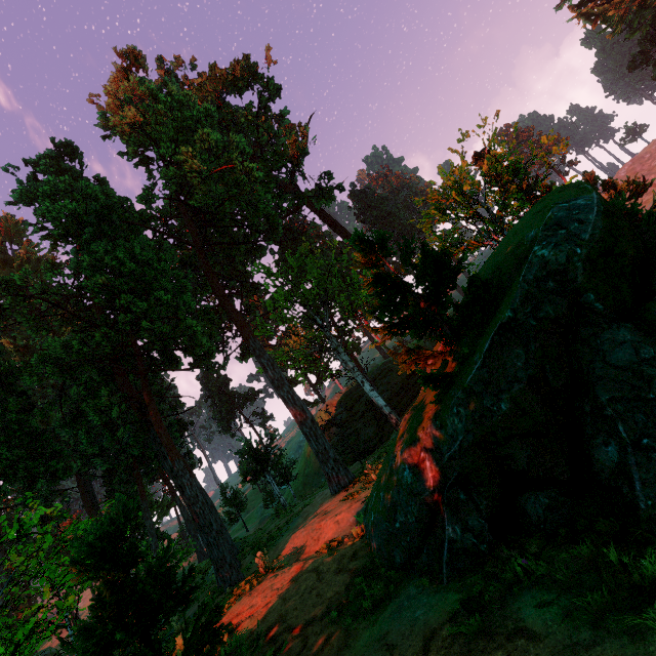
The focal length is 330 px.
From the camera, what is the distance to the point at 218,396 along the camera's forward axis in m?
53.3

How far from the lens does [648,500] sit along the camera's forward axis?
151 inches

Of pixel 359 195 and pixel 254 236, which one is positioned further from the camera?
pixel 359 195

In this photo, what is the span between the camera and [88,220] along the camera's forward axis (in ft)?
73.2

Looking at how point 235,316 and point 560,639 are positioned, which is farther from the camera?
point 235,316

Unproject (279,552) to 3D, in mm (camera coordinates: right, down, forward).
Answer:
(-2131, 9850, 14359)

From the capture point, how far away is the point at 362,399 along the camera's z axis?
122 feet

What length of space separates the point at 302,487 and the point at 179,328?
2750 cm

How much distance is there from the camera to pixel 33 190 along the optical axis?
85.3 ft

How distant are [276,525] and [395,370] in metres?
22.2

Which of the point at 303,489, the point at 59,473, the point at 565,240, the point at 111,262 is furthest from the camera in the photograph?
the point at 303,489

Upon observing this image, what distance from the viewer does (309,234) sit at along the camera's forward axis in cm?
4178

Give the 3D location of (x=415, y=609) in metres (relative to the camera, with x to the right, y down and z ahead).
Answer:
(1.32, 4.25, 4.95)

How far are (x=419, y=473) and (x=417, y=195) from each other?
69352 mm

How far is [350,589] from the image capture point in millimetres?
7285

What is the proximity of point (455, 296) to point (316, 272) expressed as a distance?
60.3 m

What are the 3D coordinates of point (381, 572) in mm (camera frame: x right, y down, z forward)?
(1120, 5089, 6828)

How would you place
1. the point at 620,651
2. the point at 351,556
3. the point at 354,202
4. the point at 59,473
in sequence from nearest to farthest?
the point at 620,651 → the point at 351,556 → the point at 59,473 → the point at 354,202

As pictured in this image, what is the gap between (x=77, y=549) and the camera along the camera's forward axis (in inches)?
152

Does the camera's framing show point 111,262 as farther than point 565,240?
Yes

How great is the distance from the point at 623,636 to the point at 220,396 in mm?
56099

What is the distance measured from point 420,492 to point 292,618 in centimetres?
459

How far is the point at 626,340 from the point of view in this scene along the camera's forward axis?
15.6ft
